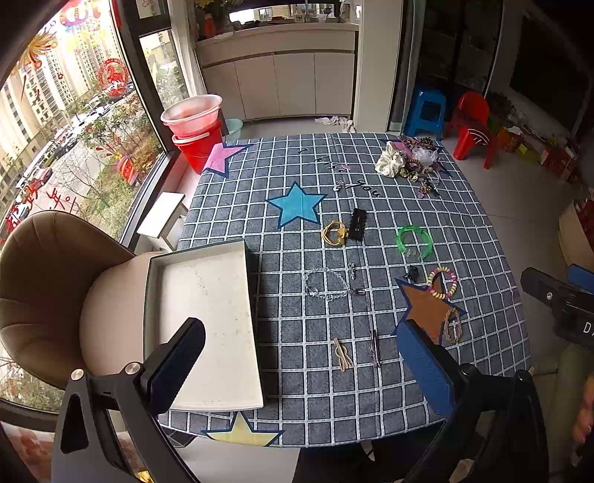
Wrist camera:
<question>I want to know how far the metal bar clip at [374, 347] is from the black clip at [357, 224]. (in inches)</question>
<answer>9.5 in</answer>
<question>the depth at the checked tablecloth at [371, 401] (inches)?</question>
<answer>11.5 in</answer>
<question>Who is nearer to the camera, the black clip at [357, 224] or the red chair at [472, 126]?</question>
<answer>the black clip</answer>
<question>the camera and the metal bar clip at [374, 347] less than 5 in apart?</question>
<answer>no</answer>
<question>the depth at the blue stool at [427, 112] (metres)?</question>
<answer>1.363 m</answer>
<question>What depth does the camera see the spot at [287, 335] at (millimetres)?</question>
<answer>356 mm</answer>
